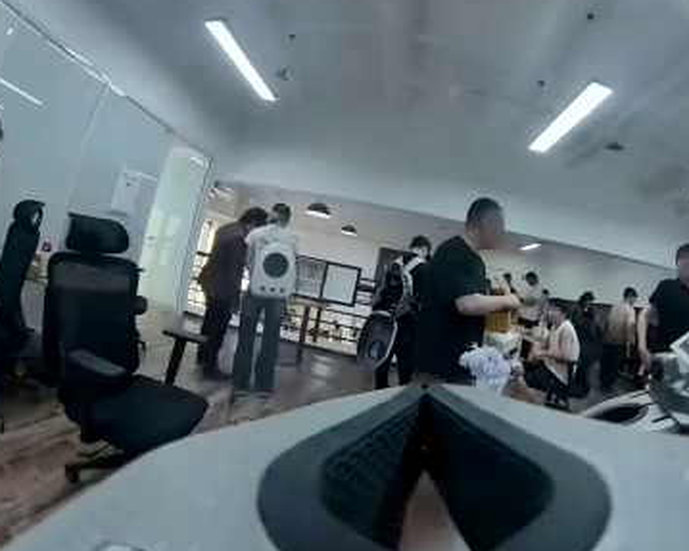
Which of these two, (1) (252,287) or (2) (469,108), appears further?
(2) (469,108)

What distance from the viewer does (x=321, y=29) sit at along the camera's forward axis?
2.73 m

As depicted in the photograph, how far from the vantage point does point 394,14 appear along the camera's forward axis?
7.413 ft

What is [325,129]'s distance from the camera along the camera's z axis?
4.12m

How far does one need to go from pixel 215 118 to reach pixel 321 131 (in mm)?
1560

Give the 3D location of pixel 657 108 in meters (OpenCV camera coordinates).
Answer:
(3.321, -1.845, 1.654)

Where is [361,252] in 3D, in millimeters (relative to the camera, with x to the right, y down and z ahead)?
(349, -481, 6113)

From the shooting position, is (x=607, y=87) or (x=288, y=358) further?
(x=288, y=358)

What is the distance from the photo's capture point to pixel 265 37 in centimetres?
299.0

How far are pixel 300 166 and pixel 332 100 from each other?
1164 millimetres

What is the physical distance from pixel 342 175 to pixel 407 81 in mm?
1583

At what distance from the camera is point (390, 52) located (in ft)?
9.25

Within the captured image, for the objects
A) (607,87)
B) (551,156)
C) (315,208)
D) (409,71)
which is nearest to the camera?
(607,87)

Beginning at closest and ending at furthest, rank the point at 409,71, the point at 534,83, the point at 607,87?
the point at 607,87 → the point at 534,83 → the point at 409,71

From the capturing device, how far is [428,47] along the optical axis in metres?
2.54

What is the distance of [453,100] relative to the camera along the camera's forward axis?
3.28 meters

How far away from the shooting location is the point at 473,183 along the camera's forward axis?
3.75m

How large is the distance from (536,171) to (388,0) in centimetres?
315.7

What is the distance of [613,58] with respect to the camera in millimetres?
1548

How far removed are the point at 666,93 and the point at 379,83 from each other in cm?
354.6

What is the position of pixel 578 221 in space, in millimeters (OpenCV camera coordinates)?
(3547, -789, 3435)

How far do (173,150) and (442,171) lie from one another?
142.14 inches

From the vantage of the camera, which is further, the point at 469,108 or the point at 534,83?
the point at 469,108
